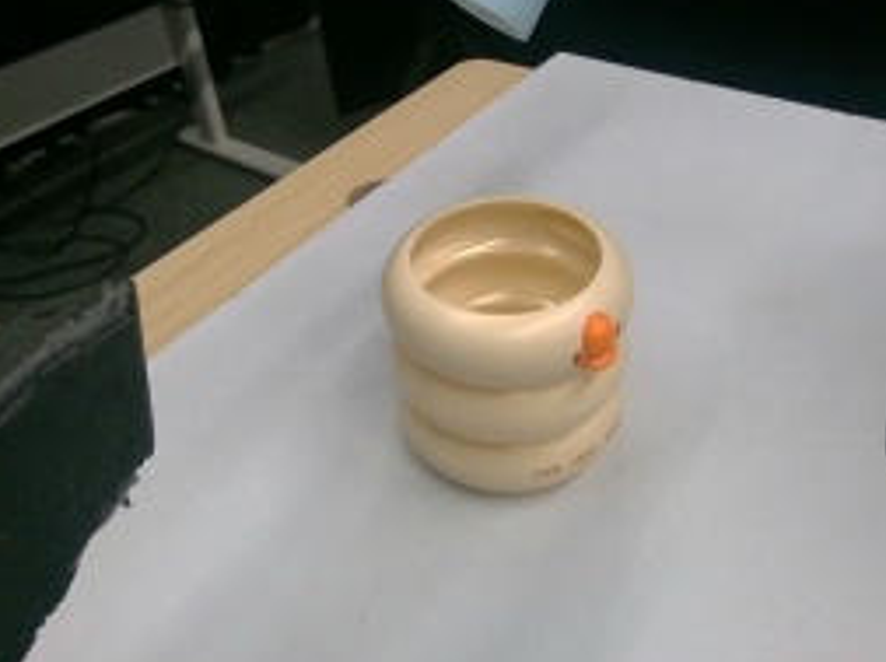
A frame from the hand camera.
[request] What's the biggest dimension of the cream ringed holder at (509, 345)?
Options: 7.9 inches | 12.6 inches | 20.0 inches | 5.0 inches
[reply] 5.0 inches
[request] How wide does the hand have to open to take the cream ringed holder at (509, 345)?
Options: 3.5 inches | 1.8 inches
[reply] 3.5 inches
